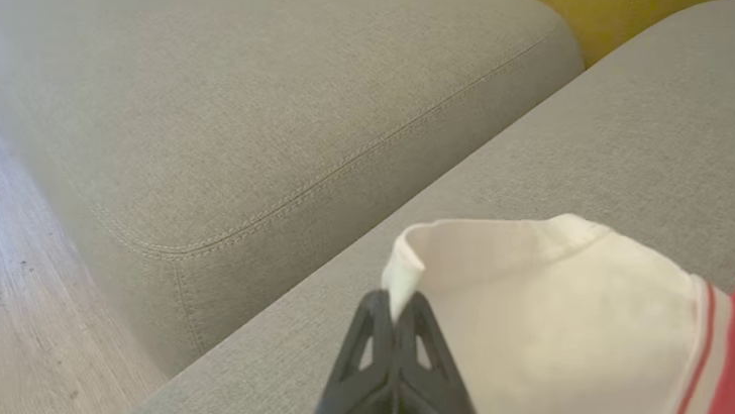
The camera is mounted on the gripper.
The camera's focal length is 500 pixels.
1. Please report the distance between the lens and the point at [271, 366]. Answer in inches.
9.6
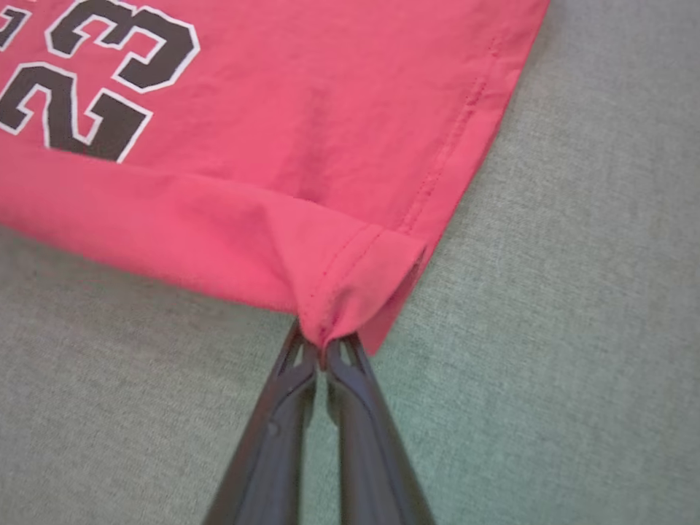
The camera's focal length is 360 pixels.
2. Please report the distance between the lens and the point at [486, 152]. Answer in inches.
6.4
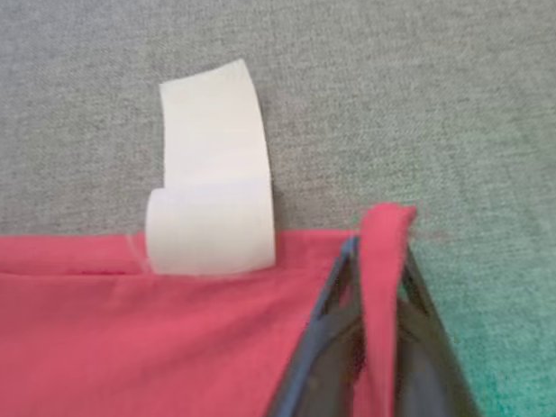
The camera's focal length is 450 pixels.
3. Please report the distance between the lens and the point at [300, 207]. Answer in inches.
4.2
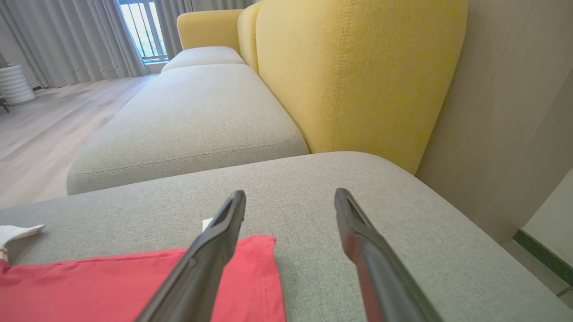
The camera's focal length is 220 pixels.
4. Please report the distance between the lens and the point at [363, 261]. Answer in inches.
3.0
